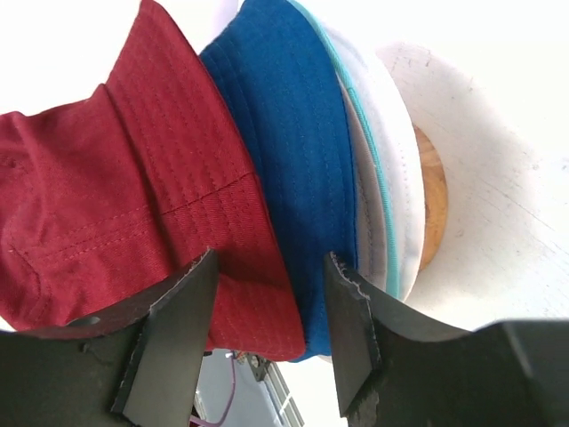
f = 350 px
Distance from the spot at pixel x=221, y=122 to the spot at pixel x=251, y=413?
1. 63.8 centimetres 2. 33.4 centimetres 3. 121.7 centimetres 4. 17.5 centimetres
1
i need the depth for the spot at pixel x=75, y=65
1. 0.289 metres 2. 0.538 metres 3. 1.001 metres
2
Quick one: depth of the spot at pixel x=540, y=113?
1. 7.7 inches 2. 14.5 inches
1
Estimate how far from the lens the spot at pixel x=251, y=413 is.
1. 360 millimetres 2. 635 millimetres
2
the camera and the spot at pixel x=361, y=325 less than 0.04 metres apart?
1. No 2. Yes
1
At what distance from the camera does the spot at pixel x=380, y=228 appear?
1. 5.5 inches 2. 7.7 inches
1
